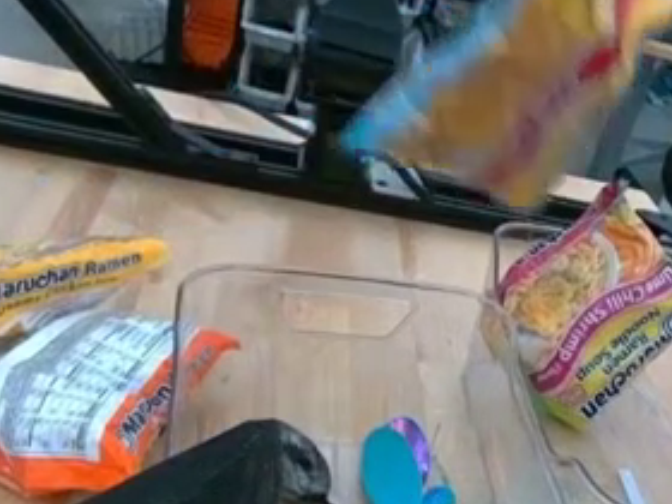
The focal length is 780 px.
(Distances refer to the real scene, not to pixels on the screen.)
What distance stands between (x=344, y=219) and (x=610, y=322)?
299 millimetres

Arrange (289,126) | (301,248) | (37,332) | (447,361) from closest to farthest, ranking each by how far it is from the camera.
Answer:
(37,332) < (447,361) < (301,248) < (289,126)

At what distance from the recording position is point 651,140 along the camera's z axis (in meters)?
3.269

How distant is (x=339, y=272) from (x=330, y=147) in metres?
0.129

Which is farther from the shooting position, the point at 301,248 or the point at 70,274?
the point at 301,248

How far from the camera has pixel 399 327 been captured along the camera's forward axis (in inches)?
22.41

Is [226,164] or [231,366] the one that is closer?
[231,366]

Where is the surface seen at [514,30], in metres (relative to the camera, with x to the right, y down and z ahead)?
(0.073, -0.089, 0.315)

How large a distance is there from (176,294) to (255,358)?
0.243ft

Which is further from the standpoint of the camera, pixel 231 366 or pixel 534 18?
pixel 231 366

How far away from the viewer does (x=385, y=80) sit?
0.639 m

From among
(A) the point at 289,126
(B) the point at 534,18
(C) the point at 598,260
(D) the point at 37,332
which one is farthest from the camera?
(A) the point at 289,126

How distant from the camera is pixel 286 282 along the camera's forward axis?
58.7 centimetres

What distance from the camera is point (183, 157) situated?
2.304 feet

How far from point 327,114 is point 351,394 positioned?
276mm

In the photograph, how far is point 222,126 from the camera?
777mm

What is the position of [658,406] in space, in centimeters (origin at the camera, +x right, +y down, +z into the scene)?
(23.7, 11.3, 53.8)

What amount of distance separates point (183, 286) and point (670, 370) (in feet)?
1.223

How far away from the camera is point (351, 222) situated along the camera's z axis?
27.48 inches

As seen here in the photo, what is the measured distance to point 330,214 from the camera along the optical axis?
700 millimetres

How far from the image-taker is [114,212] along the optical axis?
63.9 centimetres

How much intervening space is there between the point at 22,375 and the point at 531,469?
0.284 m

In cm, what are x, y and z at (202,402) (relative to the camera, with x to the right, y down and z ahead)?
(-7.5, 8.8, 46.7)
